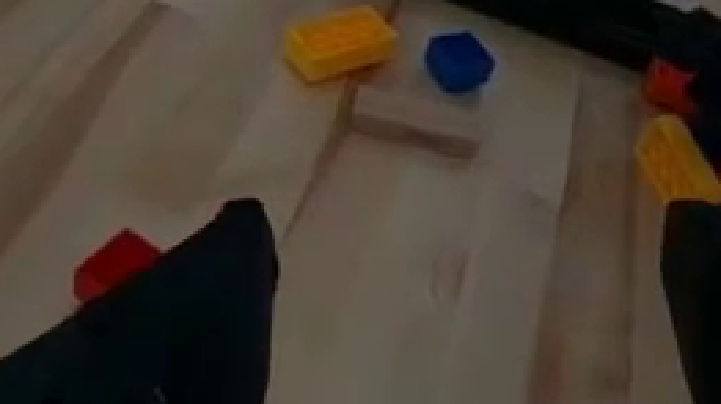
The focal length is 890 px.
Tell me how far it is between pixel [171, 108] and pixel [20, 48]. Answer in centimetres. Somewhere around 9.4 cm.
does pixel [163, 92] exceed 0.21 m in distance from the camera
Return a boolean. true
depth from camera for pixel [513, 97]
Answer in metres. That's 0.575 m.
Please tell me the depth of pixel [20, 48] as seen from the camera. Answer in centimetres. Depth: 50.2 cm.
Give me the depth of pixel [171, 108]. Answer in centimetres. Around 49.8 cm.
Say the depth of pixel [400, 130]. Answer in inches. That's 20.4 in.
